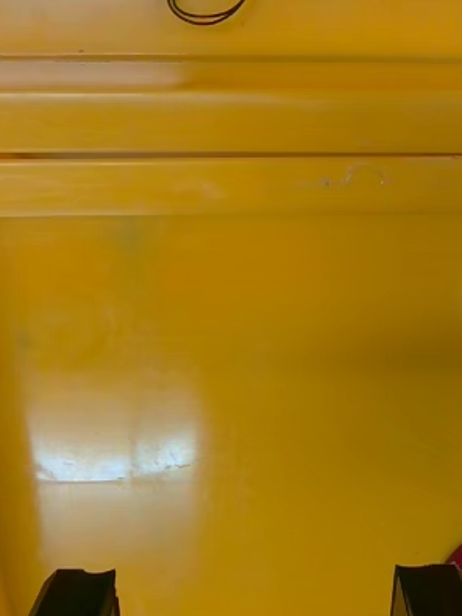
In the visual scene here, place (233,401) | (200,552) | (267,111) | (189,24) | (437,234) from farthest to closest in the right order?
(200,552)
(233,401)
(437,234)
(189,24)
(267,111)

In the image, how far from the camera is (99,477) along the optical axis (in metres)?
0.272

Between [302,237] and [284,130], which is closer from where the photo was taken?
[284,130]

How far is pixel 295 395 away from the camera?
0.252 metres

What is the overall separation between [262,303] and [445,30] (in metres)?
0.114

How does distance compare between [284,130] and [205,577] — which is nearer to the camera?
[284,130]

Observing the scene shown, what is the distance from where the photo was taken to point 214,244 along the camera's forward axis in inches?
8.90

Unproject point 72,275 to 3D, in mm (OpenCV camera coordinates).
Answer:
(-59, -12, 233)

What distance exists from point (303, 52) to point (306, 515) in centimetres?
19.6

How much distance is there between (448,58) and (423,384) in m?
0.125

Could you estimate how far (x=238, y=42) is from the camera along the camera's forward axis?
199mm

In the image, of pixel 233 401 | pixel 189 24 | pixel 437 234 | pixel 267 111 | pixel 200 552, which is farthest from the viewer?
pixel 200 552

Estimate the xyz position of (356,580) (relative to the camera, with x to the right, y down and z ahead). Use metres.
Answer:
(0.061, 0.133, 0.295)

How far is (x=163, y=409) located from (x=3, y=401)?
2.57 inches

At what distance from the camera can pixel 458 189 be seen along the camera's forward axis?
6.03 inches

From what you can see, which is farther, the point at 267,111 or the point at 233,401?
the point at 233,401

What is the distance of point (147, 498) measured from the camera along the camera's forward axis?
27.6 cm

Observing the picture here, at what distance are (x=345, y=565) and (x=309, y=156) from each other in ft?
0.707

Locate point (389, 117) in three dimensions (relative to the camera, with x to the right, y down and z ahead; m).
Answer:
(0.038, -0.046, 0.146)

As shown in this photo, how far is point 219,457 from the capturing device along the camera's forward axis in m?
0.266

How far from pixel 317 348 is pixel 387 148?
4.30 inches

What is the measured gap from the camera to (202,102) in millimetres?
146

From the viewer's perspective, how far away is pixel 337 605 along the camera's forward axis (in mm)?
302
